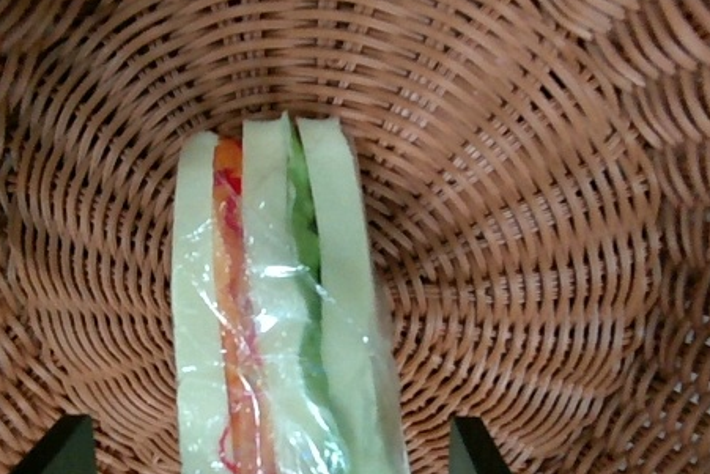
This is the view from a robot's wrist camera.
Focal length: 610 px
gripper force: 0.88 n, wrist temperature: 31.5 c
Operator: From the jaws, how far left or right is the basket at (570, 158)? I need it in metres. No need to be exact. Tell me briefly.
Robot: Should be 0.08 m to the right.
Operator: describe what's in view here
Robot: a plastic-wrapped sandwich with pale bread, orange and green fillings is lying in a brown woven basket. the dark tips of a gripper show at the bottom edge of the photo.
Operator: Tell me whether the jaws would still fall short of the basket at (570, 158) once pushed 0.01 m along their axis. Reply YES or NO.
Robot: YES.
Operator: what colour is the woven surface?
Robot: it's brown.
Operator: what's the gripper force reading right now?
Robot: the gripper force is 0.88 n.
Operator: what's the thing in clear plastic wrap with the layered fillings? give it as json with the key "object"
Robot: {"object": "sandwich"}
